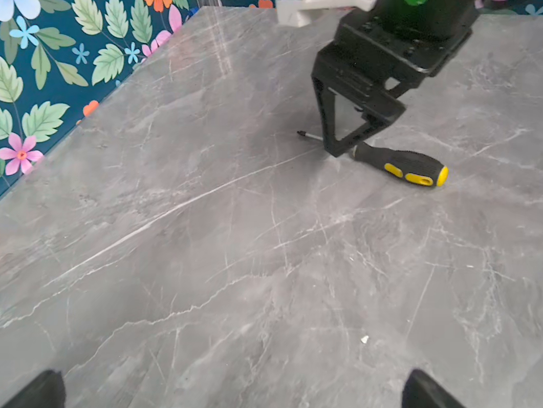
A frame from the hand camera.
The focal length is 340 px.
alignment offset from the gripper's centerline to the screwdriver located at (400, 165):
15.7 centimeters to the right, 3.1 centimeters down
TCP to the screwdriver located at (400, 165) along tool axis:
22.9 centimeters
